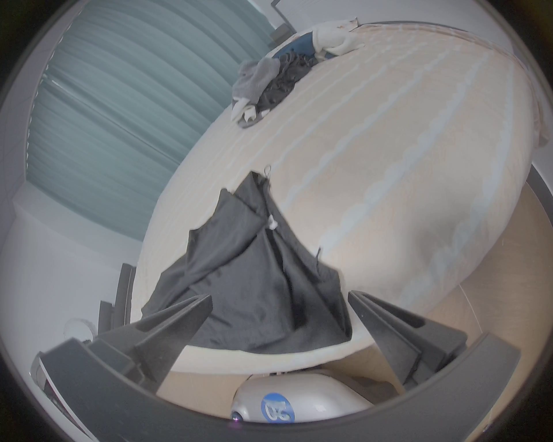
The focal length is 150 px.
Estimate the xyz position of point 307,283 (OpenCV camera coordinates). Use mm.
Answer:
(25, 50, 114)

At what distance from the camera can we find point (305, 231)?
0.484 ft

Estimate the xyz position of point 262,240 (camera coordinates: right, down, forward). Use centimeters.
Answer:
(-1.5, 2.2, 16.7)

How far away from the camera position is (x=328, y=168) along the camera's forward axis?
160 millimetres

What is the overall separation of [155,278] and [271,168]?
0.549 meters

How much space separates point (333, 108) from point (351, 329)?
0.944 feet

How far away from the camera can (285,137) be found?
0.242 m

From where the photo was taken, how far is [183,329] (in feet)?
0.185

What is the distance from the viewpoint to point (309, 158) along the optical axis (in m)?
0.185

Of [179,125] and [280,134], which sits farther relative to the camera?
[179,125]

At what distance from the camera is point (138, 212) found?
1666 mm

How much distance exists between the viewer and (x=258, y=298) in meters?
0.137

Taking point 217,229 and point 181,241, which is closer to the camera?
point 217,229

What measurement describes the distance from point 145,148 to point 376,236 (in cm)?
202.1

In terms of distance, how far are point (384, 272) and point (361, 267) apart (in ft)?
0.060

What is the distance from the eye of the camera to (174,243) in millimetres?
391

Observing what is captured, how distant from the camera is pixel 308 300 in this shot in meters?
0.109

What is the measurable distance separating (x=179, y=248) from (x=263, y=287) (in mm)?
318

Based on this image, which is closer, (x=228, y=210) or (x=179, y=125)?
(x=228, y=210)

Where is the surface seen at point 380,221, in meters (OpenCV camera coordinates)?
(0.084, 0.000, 0.106)

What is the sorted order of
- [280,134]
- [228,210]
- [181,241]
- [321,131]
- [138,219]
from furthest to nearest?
[138,219] > [181,241] > [280,134] > [228,210] > [321,131]

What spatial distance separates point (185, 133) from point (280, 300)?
70.64 inches

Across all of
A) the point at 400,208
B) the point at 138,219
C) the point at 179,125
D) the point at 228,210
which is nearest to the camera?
the point at 400,208
